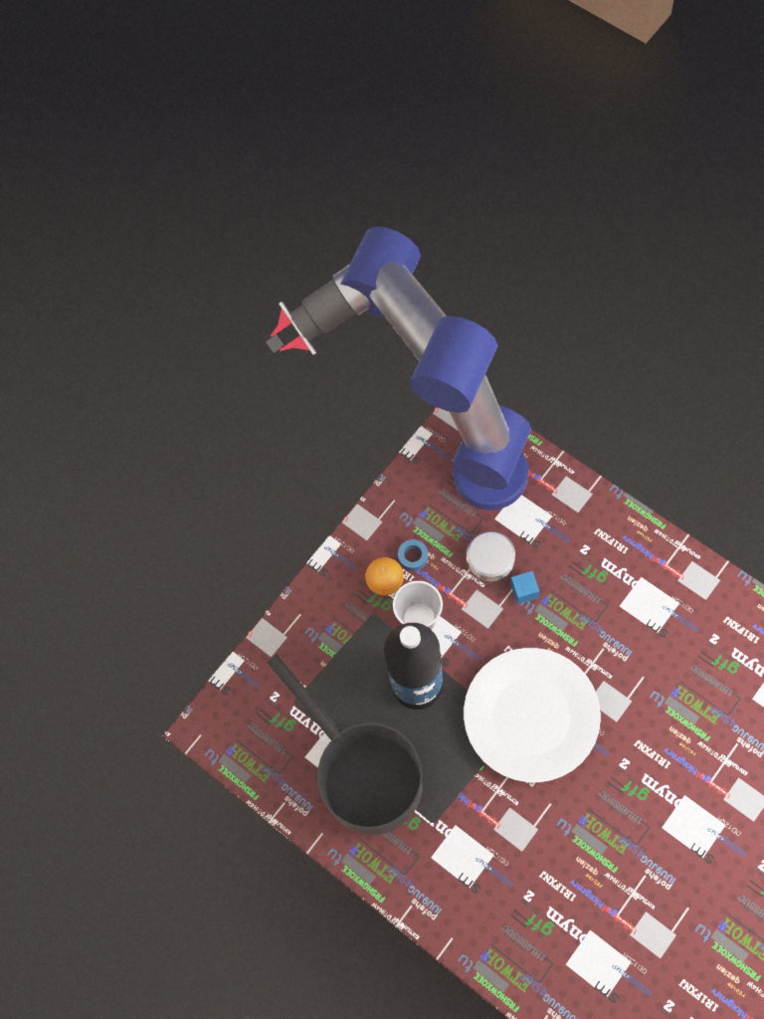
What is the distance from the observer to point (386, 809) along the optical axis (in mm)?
2233

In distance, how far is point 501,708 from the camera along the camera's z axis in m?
2.282

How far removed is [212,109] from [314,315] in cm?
170.6

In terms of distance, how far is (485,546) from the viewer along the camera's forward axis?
2.355m

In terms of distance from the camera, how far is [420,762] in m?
2.166

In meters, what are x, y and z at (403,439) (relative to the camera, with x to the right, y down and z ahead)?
(0.053, -0.174, 3.333)

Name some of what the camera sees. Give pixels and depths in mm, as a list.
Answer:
- cube [524, 587]: 2321 mm
- can [490, 555]: 2349 mm

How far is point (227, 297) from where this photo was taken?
3509 mm

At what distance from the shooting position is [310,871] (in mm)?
2973

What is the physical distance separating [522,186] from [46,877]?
6.907 ft

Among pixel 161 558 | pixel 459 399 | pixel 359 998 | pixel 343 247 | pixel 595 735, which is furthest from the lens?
pixel 343 247

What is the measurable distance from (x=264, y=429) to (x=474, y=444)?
4.008 feet

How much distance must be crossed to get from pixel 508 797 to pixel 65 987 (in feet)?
4.140

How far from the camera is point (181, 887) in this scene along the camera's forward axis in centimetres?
297.8

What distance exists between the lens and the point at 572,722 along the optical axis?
7.429 feet

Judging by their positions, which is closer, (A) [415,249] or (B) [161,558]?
(A) [415,249]

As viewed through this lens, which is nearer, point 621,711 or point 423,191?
point 621,711

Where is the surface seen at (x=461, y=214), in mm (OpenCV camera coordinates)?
(210, -782, 3556)
